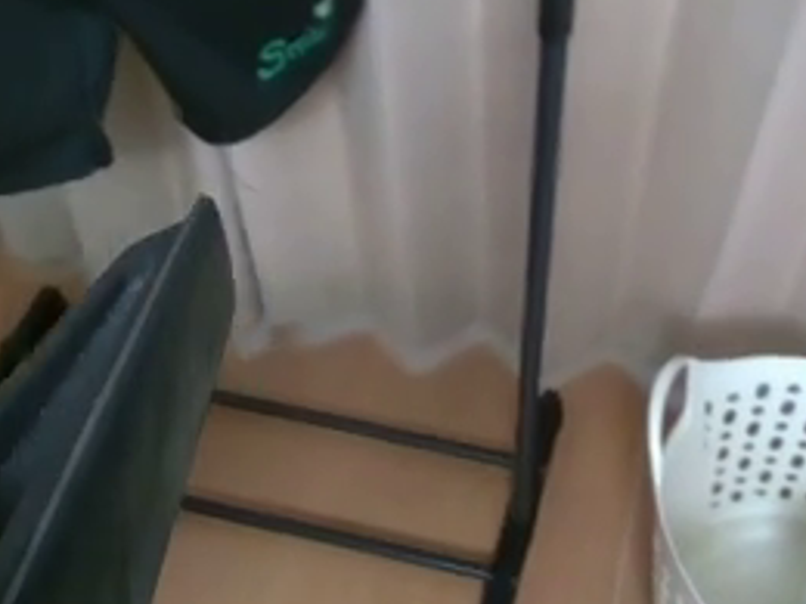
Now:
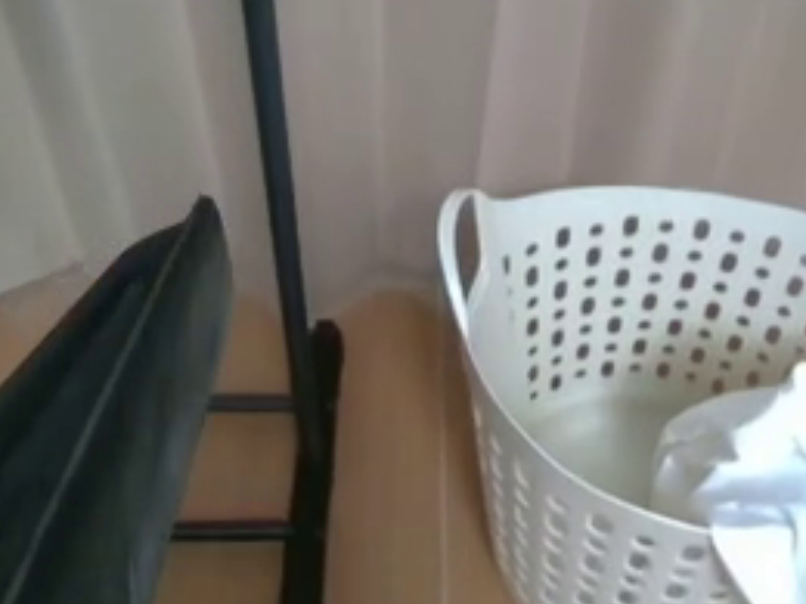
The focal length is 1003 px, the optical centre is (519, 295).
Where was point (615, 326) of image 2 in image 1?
[797, 462]
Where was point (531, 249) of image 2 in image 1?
[732, 397]
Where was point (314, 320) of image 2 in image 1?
[543, 389]
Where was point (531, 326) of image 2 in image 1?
[722, 453]
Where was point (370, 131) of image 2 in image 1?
[618, 245]
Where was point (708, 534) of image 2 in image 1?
out of view
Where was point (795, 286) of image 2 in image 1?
out of view
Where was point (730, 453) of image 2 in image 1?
out of view
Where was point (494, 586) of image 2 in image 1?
out of view
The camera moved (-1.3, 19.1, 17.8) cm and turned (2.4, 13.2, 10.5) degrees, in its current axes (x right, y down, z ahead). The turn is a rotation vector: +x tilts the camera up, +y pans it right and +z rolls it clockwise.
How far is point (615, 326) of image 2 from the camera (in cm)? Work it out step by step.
Same point in image 1: (797, 462)
Lens distortion: small
Without the rotation = (797, 462) rotated by (-2.4, -13.2, -10.5) degrees = (590, 467)
Shift in y = 467 - 326 = 141 px
Pixels from centre = 467 - 295 = 172 px
Depth = (focal length × move down - pixels from centre × move ahead) / shift = (1003 × 19.1 - 172 × 17.8) / 141 = (19157.3 - 3061.6) / 141 = 16095.7 / 141 = 114.2 cm
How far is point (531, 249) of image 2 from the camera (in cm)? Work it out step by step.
Same point in image 1: (732, 397)
Lens distortion: small
Without the rotation = (732, 397) rotated by (-2.4, -13.2, -10.5) degrees = (518, 418)
Shift in y = 418 - 249 = 169 px
Pixels from centre = 418 - 295 = 123 px
Depth = (focal length × move down - pixels from centre × move ahead) / shift = (1003 × 19.1 - 123 × 17.8) / 169 = (19157.3 - 2189.4) / 169 = 16967.9 / 169 = 100.4 cm
